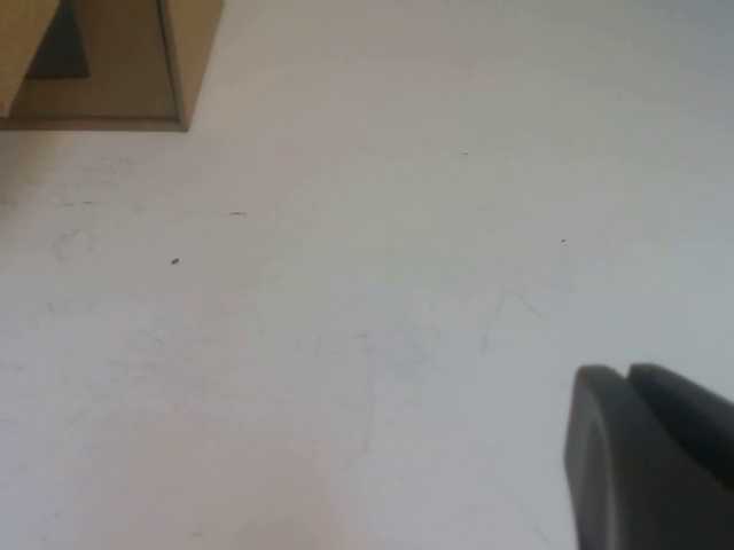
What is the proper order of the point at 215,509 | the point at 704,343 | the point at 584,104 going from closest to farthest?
the point at 215,509 < the point at 704,343 < the point at 584,104

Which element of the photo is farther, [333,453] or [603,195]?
[603,195]

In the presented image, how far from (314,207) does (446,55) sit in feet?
0.678

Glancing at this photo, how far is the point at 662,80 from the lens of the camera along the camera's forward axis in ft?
1.578

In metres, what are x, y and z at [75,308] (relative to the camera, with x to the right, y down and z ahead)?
(-0.125, 0.011, 0.308)

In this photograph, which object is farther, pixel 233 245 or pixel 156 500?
pixel 233 245

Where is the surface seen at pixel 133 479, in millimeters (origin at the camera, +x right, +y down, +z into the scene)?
(-79, 69, 245)

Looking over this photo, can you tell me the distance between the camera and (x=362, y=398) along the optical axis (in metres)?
0.273

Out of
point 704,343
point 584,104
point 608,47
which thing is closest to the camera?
point 704,343

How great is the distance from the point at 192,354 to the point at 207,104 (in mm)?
215

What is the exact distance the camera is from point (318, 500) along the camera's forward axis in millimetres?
240

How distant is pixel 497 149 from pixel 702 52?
0.221m

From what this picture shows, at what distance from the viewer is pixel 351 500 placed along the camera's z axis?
9.46 inches

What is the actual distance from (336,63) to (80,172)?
0.198m

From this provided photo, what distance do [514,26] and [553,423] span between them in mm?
380

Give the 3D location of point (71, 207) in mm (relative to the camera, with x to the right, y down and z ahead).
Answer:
(-148, -39, 362)

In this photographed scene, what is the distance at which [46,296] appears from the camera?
314 mm

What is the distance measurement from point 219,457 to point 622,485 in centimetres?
19.5

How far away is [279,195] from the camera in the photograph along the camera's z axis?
14.73 inches

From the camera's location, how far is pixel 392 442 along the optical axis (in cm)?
25.8

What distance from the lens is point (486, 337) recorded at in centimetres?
29.8

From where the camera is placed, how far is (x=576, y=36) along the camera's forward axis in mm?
533
